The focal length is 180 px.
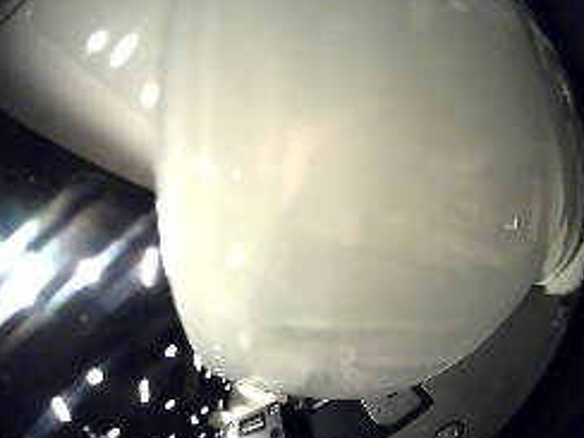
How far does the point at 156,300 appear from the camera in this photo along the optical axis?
2671 millimetres

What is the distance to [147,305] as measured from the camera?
2447 mm

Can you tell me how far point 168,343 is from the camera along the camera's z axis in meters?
2.697

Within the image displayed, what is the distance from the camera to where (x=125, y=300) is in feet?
6.705

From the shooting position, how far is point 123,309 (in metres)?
1.955

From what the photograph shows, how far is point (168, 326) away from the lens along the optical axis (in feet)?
9.219

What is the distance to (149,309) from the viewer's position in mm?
2476
